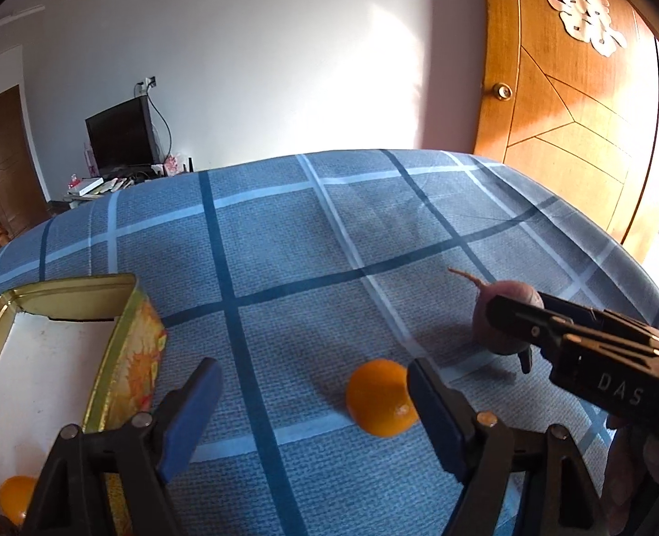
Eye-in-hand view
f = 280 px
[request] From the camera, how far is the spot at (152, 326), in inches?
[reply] 6.0 in
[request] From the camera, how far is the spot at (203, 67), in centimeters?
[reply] 104.3 cm
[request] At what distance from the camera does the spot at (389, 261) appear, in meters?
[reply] 0.233 m
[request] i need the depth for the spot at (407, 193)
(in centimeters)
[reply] 28.4 cm
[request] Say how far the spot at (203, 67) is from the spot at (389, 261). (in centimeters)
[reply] 145.6 cm
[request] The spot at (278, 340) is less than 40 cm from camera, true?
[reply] yes
